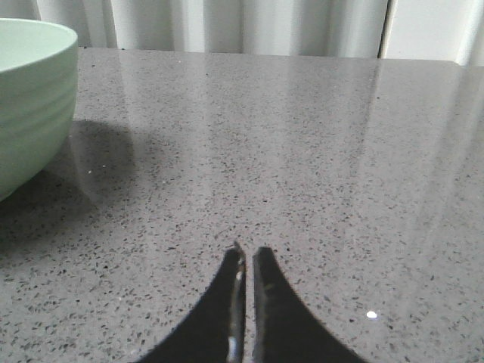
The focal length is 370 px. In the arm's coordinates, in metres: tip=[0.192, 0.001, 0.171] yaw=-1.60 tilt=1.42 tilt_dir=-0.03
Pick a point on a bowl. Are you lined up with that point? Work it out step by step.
Bowl: pixel (30, 98)
Spot straight below the gripper: below the image
Gap right in the image ≈ -0.108 m
Gap up in the image ≈ 0.099 m
Image right, in the arm's axes = (cos(yaw), sin(yaw)) = (cos(-1.60), sin(-1.60)) = (-0.029, -1.000)
Image up, in the arm's axes = (-sin(yaw), cos(yaw)) = (1.000, -0.029)
Move = gap right × image right + gap up × image up = -0.108 × (-0.029, -1.000) + 0.099 × (1.000, -0.029) = (0.102, 0.105) m
Target = tip + move = (0.192, 0.001) + (0.102, 0.105) = (0.294, 0.106) m
Distance to move = √(0.102² + 0.105²) = 0.146 m
Lined up (within 0.02 m)? 0.146 ≥ 0.02, so no
